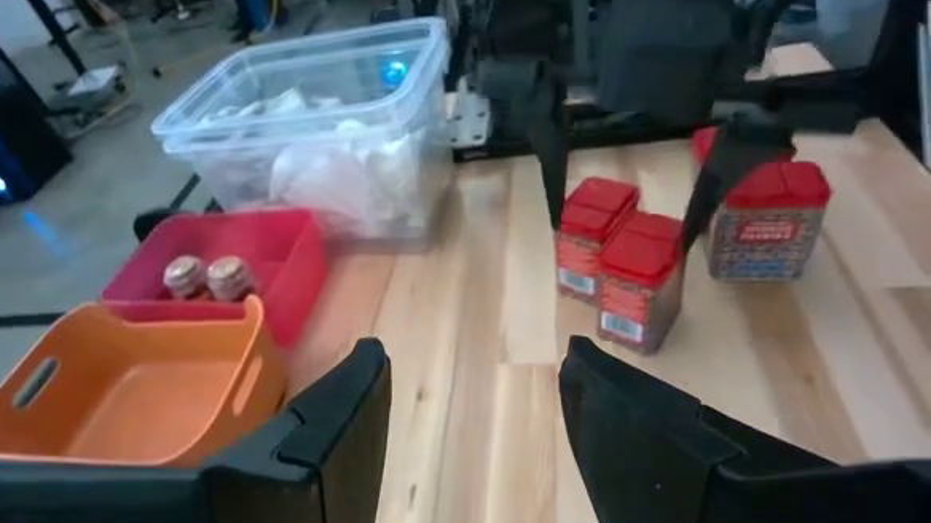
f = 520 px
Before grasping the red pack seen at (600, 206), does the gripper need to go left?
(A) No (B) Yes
(A) No
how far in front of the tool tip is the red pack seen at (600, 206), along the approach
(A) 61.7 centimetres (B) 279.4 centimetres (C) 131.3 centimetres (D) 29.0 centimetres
(D) 29.0 centimetres
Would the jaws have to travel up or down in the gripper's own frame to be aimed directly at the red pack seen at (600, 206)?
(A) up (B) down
(B) down
